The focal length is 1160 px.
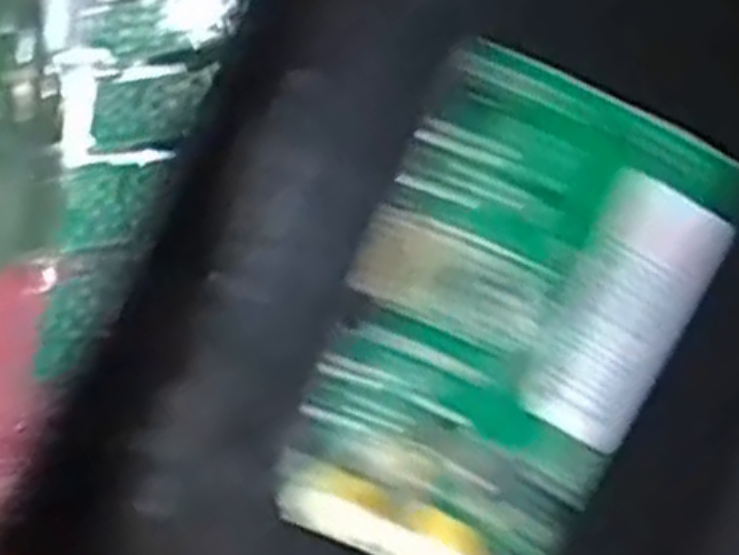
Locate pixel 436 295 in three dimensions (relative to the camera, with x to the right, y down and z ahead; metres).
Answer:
(0.013, 0.003, 0.216)

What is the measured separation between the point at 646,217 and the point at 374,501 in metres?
0.074

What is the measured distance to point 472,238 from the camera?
0.214m

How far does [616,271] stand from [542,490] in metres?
0.045

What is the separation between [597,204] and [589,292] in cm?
1.6

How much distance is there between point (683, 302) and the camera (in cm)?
21.6

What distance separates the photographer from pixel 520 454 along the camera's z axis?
0.222 metres

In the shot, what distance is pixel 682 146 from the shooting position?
0.209 m

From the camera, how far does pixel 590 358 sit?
21.8cm

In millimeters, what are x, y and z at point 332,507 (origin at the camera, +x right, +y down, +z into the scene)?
(-7, 44, 221)

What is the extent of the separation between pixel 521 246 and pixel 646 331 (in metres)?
0.029

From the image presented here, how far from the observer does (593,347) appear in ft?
0.712

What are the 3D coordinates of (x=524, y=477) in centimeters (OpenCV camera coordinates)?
(3.0, 3.8, 22.2)

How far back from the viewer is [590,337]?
0.217m

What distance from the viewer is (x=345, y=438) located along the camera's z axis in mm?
222

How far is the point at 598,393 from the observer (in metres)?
0.219

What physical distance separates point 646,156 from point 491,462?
0.065m
